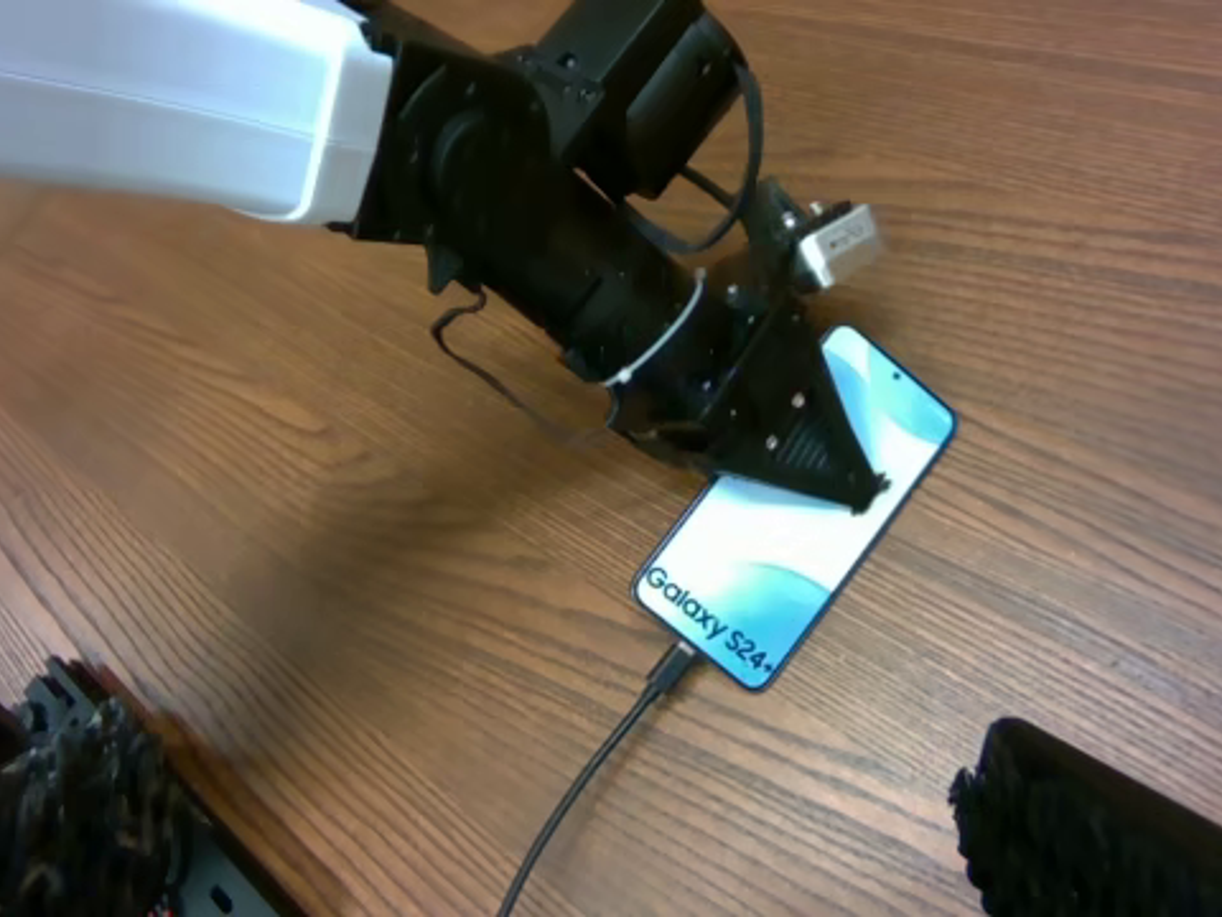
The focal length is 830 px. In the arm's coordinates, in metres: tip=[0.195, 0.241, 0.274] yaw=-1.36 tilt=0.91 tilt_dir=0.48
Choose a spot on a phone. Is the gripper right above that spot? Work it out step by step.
Phone: at (752, 564)
Going straight down, the gripper lands at: (804, 815)
Gap right in the picture: about -0.011 m
Gap up in the picture: about 0.106 m
Picture right, in the arm's axes = (cos(yaw), sin(yaw)) = (cos(-1.36), sin(-1.36)) = (0.209, -0.978)
Picture up, in the arm's axes = (-sin(yaw), cos(yaw)) = (0.978, 0.209)
Move = gap right * picture right + gap up * picture up = -0.011 * (0.209, -0.978) + 0.106 * (0.978, 0.209) = (0.101, 0.033) m
Goal = tip + move = (0.195, 0.241) + (0.101, 0.033) = (0.296, 0.274) m
Distance to move = sqrt(0.101^2 + 0.033^2) = 0.106 m
Lined up (within 0.02 m)? 0.106 >= 0.02, so no
